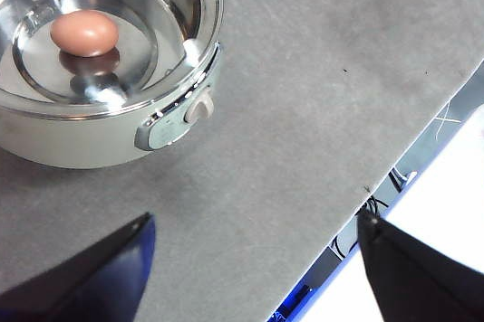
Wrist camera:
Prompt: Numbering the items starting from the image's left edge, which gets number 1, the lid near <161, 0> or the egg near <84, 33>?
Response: the egg

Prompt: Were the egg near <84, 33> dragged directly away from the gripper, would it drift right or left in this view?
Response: left

